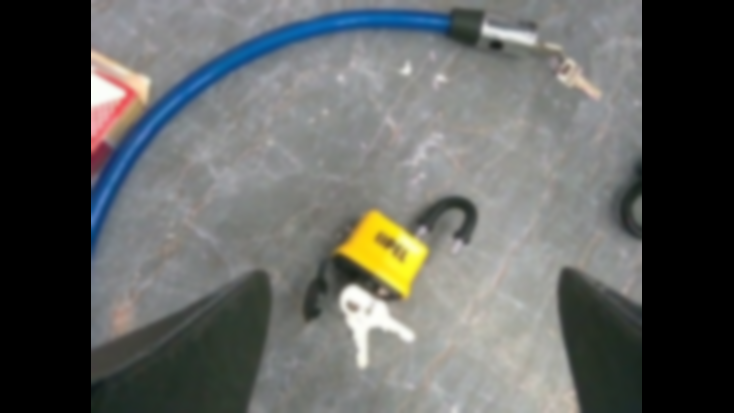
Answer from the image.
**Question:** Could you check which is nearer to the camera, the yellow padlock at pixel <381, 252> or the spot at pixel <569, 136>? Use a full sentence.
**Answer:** For the yellow padlock at pixel <381, 252> versus the spot at pixel <569, 136>, closer to the camera is the yellow padlock at pixel <381, 252>.

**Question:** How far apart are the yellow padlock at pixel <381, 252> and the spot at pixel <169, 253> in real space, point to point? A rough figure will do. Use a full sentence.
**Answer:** The spot at pixel <169, 253> lies at a distance from the yellow padlock at pixel <381, 252> of about 121 mm.

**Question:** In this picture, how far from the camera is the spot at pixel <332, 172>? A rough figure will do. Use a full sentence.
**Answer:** In camera coordinates, the spot at pixel <332, 172> has a depth of 321 mm.

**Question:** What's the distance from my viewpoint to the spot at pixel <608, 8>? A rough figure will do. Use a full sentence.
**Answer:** Along the camera's viewing axis, the spot at pixel <608, 8> is 381 mm out.

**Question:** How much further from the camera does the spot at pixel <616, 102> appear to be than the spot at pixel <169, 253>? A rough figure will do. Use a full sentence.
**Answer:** The spot at pixel <616, 102> sits deeper in the scene than the spot at pixel <169, 253>, by 69 mm.

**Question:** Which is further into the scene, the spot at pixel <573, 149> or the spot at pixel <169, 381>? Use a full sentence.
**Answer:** Of the spot at pixel <573, 149> and the spot at pixel <169, 381>, the one farther from the camera is the spot at pixel <573, 149>.

